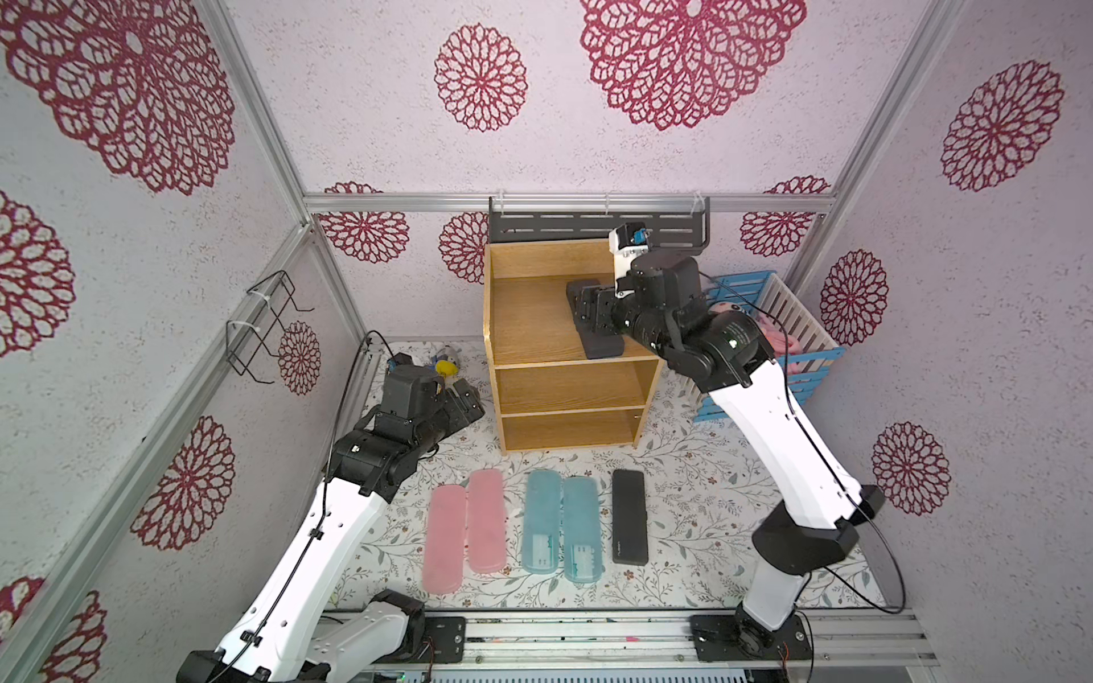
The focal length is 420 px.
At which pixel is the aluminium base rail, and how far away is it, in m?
(635, 644), 0.760 m
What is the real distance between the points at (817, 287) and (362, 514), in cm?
111.9
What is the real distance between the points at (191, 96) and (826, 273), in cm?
130.4
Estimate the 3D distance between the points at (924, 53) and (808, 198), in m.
0.284
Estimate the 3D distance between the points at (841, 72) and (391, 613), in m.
1.211
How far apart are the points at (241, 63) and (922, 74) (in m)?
1.200
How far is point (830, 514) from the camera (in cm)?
43.1
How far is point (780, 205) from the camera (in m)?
0.957
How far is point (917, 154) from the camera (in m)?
0.772
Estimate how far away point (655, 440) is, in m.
1.030
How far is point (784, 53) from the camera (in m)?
0.758
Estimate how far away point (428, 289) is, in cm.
115.7
